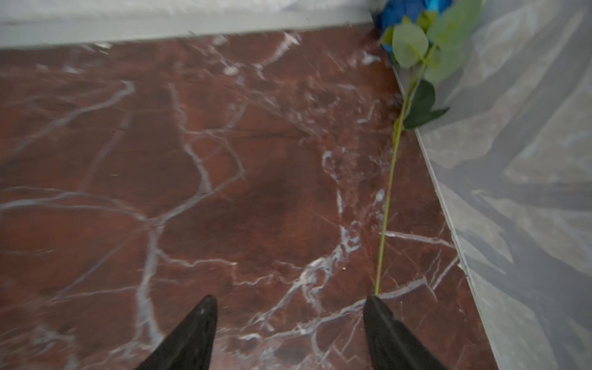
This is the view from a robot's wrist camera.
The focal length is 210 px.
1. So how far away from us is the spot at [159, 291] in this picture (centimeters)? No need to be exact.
15 cm
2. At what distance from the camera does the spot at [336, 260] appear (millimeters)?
183 mm
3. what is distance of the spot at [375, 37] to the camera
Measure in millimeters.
244 mm
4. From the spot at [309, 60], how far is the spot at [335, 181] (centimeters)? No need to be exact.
12 cm
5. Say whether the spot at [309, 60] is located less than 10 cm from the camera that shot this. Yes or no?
No
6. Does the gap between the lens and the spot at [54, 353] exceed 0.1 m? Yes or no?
Yes
